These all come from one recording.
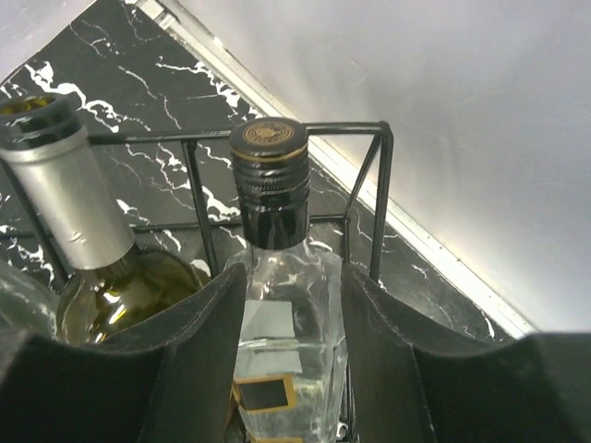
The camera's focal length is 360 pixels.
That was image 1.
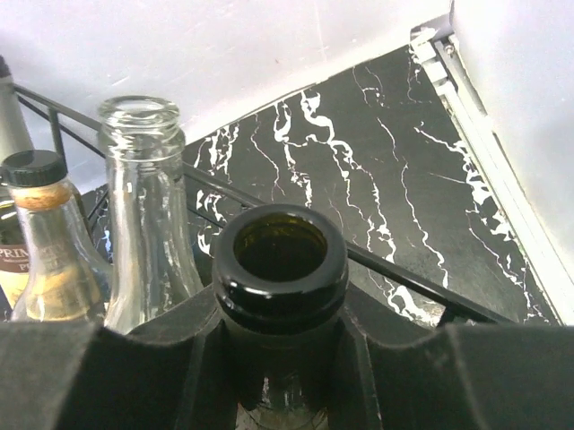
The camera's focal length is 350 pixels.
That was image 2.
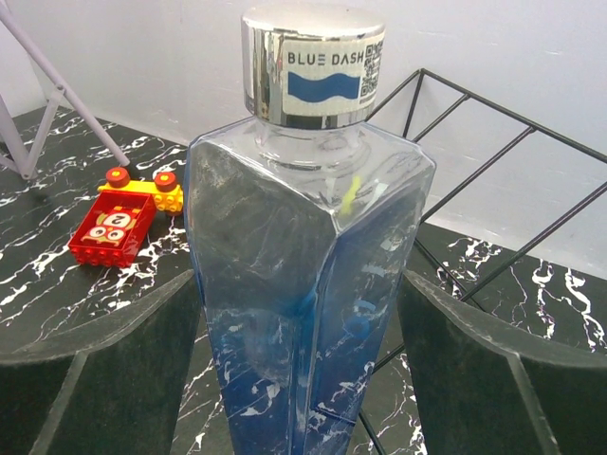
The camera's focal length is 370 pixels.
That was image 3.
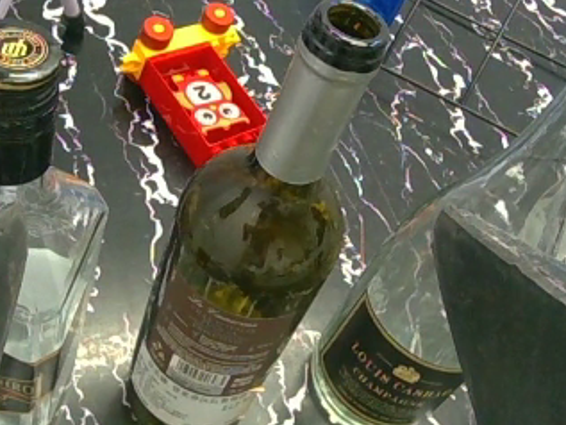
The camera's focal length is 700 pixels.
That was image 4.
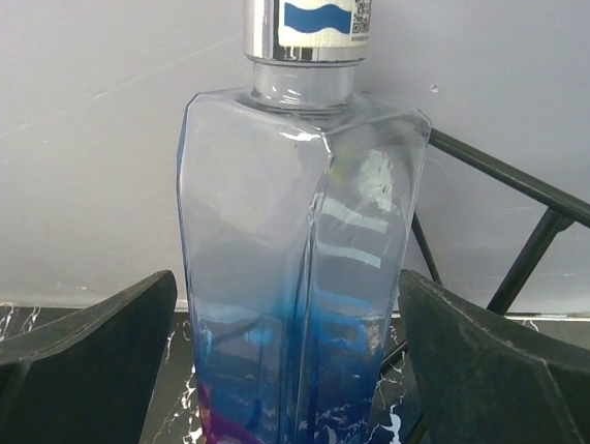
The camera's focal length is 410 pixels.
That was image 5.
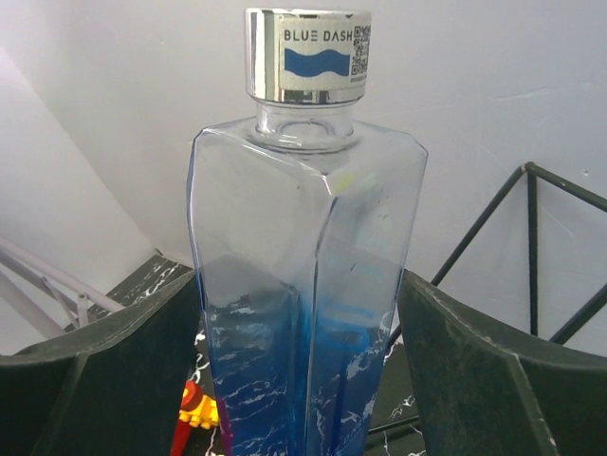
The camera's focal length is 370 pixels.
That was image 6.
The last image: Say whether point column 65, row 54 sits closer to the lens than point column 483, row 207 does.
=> No
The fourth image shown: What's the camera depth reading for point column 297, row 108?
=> Around 24.6 centimetres
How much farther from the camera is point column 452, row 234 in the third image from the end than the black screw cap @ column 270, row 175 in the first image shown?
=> 2.2 centimetres
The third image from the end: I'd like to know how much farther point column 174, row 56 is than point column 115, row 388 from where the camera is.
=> Around 13.7 centimetres
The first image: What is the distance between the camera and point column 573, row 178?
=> Around 15.4 centimetres
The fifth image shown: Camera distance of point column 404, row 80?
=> Around 15.1 centimetres
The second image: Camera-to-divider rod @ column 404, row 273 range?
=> Around 10.9 centimetres
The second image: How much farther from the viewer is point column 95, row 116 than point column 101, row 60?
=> Around 5.5 centimetres
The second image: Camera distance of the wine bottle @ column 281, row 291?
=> Around 7.1 centimetres
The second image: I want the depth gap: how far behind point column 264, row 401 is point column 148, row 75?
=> Around 26.4 centimetres
